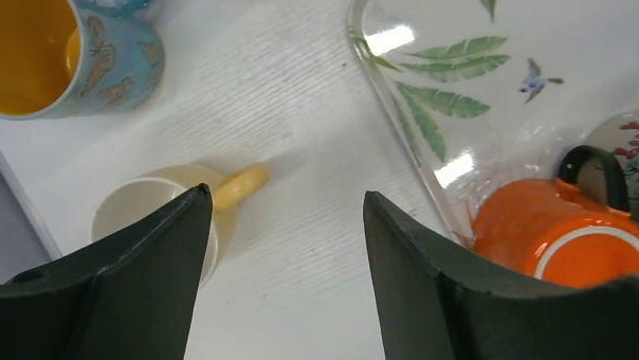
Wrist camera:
**Question:** Splitting the image down the middle, would the right piece hold less or more of the blue mug than the left piece?
**Answer:** less

**Question:** To move the blue mug toward the middle of the image, do I slide it left or right?
**Answer:** right

